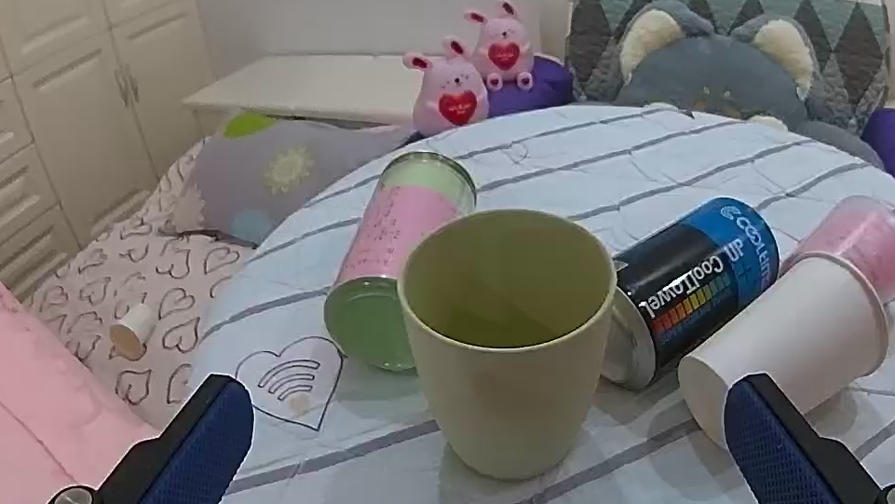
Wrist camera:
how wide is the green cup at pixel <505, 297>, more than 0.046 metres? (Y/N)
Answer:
Y
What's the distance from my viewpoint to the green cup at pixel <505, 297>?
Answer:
approximately 25 centimetres
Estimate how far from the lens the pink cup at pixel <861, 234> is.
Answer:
approximately 27 centimetres
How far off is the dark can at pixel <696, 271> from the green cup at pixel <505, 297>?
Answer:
approximately 9 centimetres
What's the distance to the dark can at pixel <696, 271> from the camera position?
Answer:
approximately 26 centimetres
